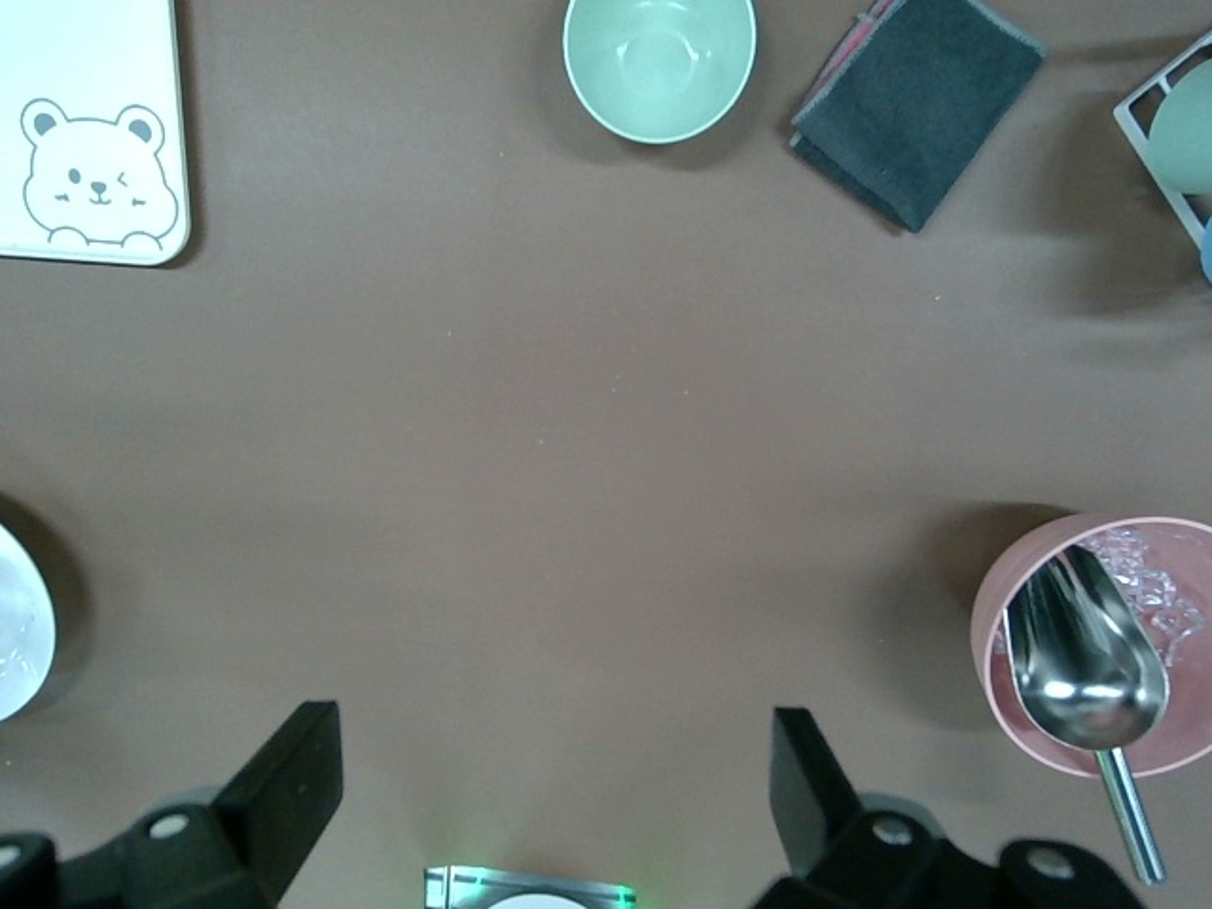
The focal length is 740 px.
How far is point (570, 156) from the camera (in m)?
0.520
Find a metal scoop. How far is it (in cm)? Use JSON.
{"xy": [1091, 680], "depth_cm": 51.9}
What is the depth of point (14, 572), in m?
0.595
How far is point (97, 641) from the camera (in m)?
0.629
